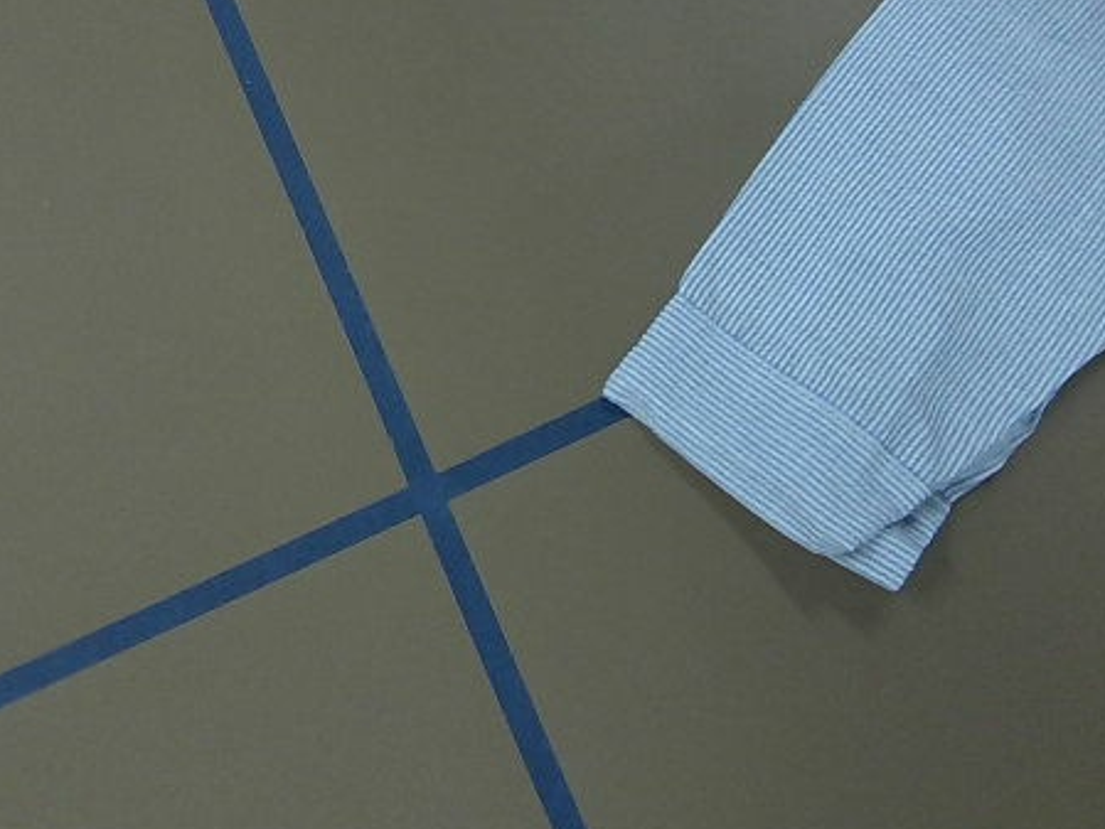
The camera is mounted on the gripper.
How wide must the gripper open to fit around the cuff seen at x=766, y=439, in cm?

4.3 cm.

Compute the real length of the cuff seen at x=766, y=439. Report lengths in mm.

113 mm.

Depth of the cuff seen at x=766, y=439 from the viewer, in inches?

15.1 in.

